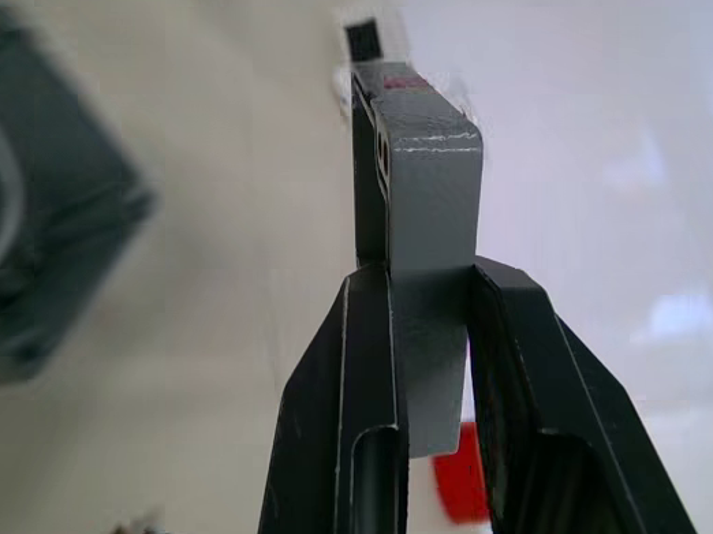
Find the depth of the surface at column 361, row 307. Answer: 0.080 m
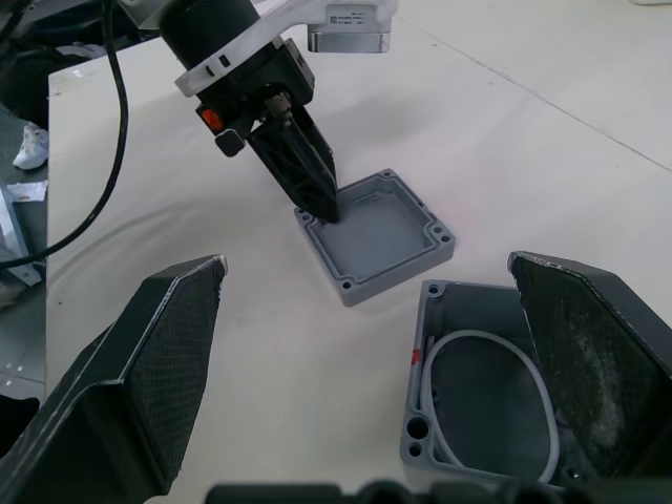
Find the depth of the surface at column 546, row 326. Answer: 0.087 m
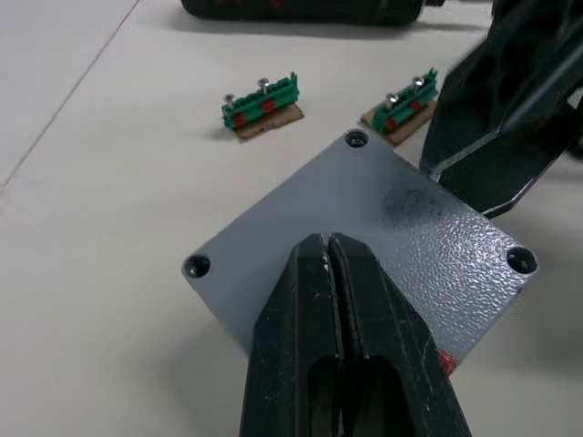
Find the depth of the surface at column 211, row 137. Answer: 0.210 m
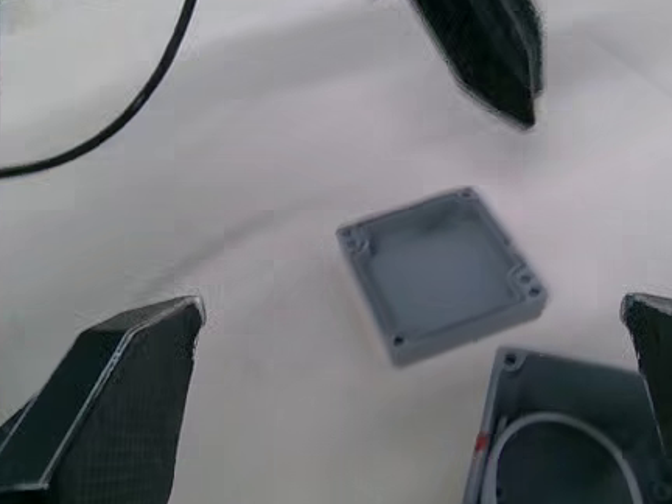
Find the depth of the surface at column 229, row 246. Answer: 0.311 m
